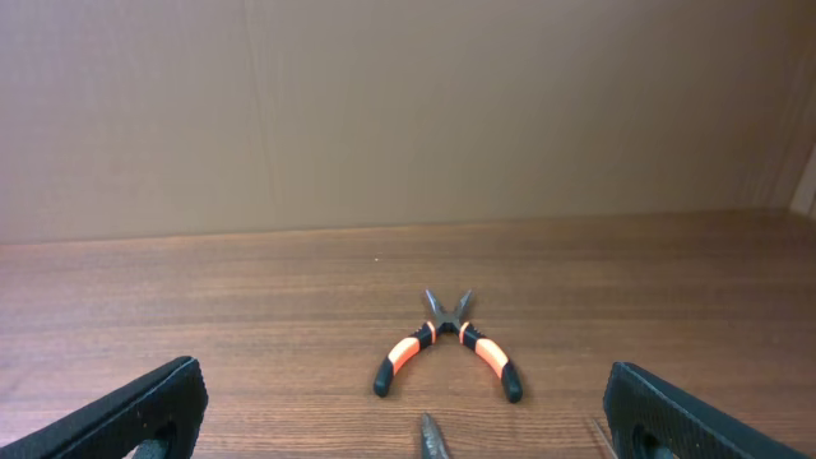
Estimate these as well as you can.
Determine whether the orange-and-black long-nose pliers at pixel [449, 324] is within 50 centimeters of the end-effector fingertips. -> yes
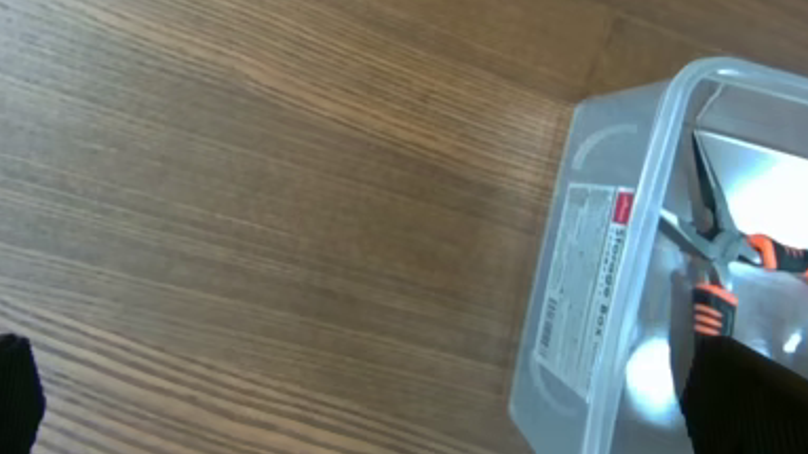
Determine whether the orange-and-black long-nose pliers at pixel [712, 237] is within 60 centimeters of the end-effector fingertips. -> yes
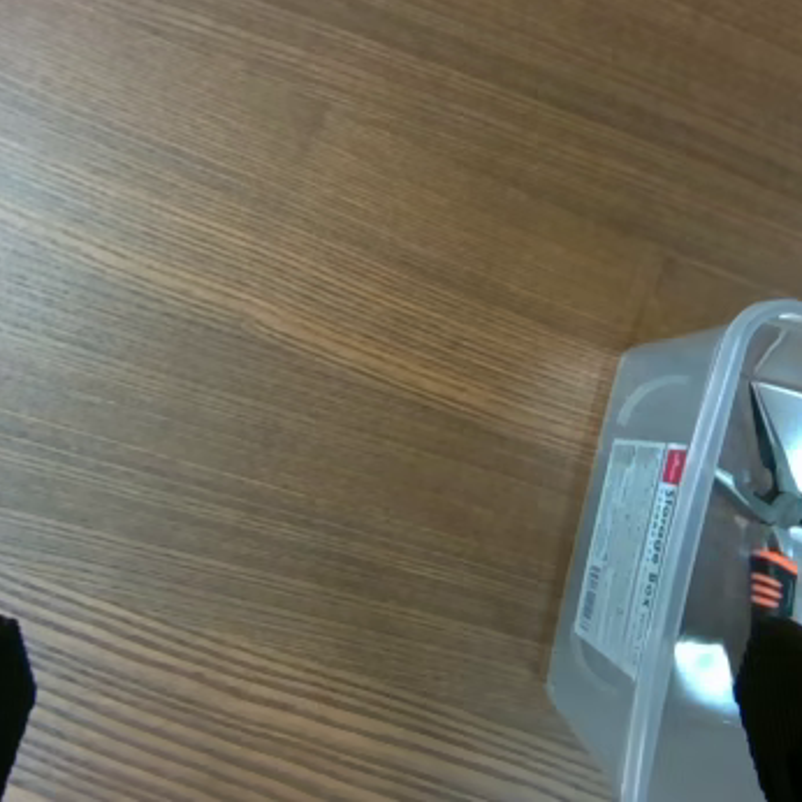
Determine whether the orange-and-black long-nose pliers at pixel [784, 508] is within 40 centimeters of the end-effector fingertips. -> yes
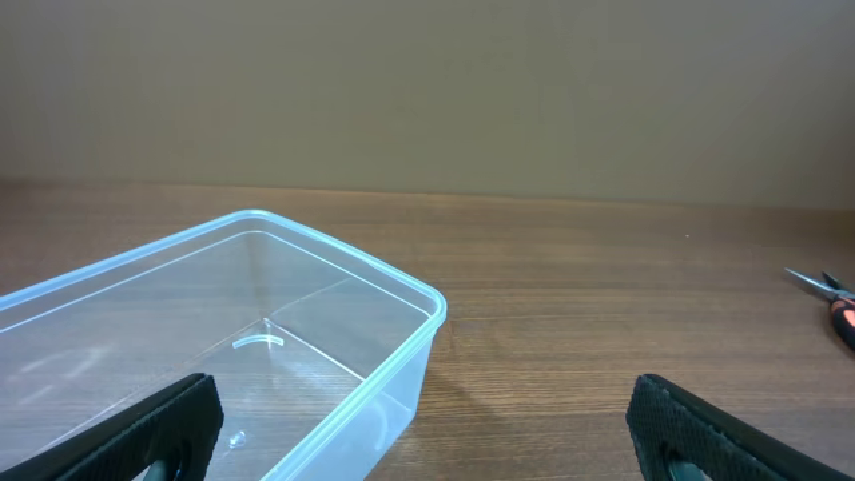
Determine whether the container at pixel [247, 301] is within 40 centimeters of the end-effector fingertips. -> yes
